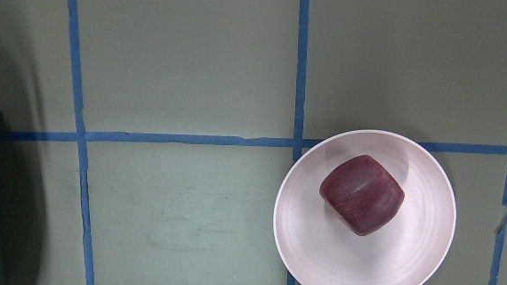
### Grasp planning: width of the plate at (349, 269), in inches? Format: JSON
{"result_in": 7.7}

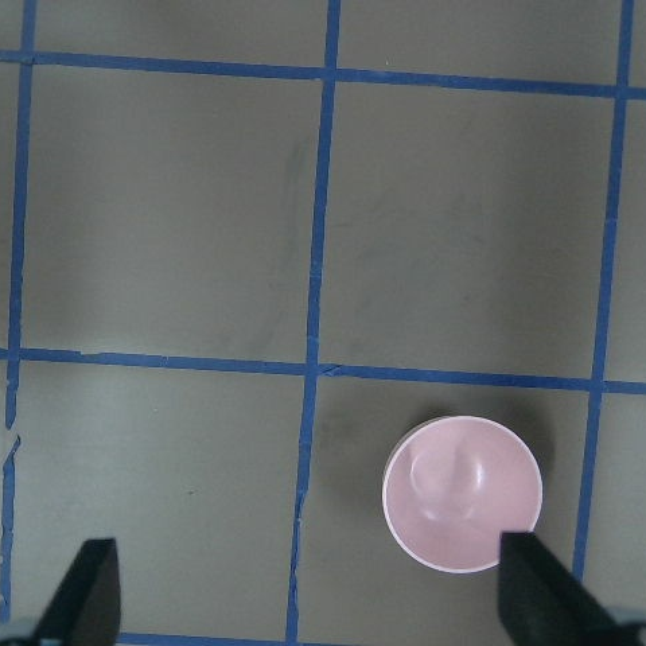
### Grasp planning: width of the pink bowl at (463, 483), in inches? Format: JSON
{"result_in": 4.8}

